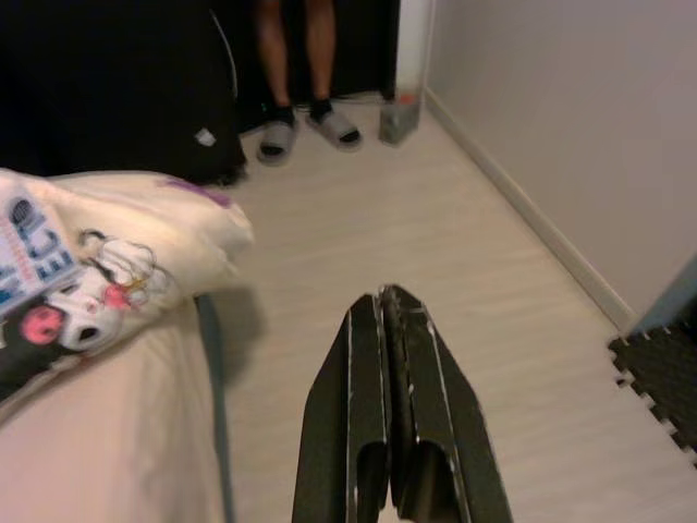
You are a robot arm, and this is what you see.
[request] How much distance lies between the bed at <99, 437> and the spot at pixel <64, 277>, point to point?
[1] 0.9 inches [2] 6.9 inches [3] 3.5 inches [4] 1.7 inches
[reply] 2
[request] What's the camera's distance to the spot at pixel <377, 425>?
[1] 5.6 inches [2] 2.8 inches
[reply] 2
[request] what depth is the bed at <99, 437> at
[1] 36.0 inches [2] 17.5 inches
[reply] 2
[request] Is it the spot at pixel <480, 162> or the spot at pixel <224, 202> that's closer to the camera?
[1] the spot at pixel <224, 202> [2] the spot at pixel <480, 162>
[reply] 1
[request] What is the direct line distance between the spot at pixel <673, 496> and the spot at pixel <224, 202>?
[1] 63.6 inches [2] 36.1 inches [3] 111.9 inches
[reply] 2
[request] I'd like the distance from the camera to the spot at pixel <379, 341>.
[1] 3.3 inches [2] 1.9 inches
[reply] 1
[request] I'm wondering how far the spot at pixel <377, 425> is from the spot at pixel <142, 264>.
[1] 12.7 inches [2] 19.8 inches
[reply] 2
